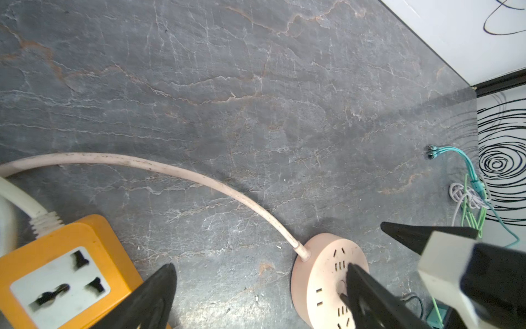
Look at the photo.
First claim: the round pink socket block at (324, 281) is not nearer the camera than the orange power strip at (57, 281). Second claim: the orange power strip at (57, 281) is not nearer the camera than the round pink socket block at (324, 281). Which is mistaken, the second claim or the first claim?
the second claim
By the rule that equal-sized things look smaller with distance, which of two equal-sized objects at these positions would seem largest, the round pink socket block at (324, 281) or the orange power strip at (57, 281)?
the orange power strip
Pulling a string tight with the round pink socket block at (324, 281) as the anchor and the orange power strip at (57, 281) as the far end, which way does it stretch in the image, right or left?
left
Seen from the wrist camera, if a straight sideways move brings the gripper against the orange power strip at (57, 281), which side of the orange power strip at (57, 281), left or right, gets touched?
right
